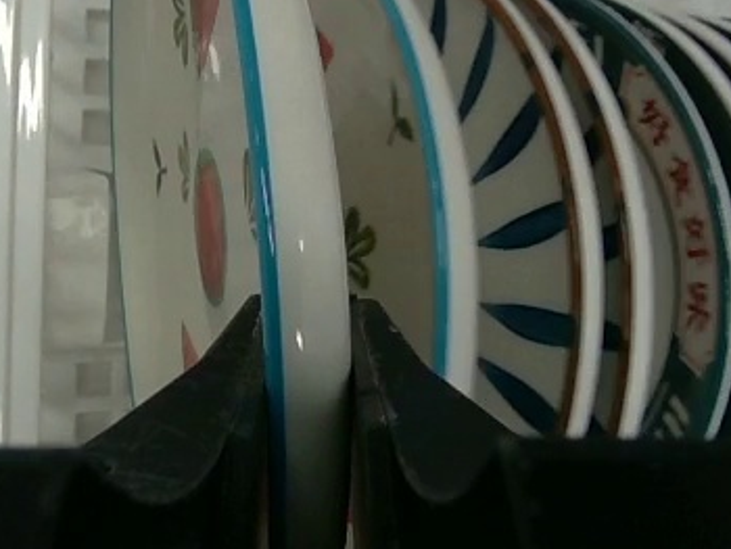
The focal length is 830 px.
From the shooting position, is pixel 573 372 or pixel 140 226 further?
pixel 140 226

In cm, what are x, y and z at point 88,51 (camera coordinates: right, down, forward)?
(-10.8, -8.7, 30.9)

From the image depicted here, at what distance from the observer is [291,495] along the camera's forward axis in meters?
0.11

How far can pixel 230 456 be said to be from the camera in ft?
0.25

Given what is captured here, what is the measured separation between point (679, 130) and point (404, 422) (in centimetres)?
16.7

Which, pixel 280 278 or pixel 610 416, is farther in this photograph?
pixel 610 416

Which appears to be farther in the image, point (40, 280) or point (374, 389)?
point (40, 280)

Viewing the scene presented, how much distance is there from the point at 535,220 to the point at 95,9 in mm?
205

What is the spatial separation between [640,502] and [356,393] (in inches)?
2.74

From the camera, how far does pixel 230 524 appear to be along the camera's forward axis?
0.07 metres

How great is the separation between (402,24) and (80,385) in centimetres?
21.4

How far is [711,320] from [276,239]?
152 millimetres

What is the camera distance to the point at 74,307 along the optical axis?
27.1 centimetres

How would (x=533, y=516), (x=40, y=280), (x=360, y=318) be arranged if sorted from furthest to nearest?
(x=40, y=280), (x=360, y=318), (x=533, y=516)

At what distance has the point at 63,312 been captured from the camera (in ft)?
0.88

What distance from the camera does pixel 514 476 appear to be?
0.111 feet

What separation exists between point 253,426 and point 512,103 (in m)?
0.14

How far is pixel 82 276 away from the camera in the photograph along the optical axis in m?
0.27

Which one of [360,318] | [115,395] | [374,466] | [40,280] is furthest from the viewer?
[115,395]

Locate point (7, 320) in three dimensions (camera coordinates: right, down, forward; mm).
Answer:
(-80, 10, 180)

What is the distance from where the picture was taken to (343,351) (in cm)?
11.0

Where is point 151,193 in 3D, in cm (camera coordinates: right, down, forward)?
(-6.7, -2.5, 25.2)

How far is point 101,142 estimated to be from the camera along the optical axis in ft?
1.03
